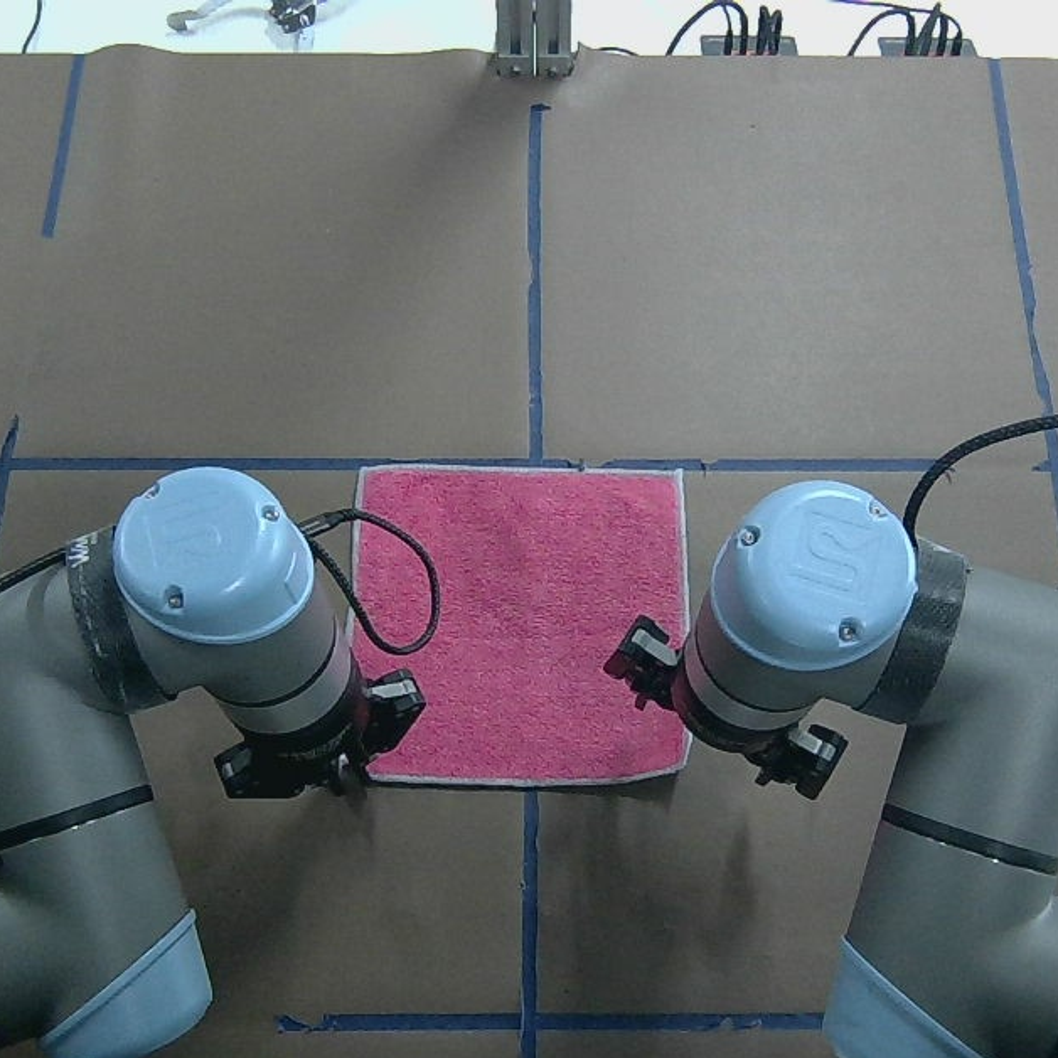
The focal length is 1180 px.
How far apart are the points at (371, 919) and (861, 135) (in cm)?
76.1
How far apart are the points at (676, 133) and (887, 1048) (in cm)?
79.4
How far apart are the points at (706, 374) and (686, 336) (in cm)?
3.7
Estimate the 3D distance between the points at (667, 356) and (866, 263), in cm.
19.1
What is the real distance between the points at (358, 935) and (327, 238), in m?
0.561
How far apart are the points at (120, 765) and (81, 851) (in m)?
0.040
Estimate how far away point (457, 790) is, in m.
0.807
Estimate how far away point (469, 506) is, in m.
0.884
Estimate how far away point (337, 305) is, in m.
0.941
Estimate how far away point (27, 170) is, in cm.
98.8
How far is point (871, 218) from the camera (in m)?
0.982
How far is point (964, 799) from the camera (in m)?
0.482
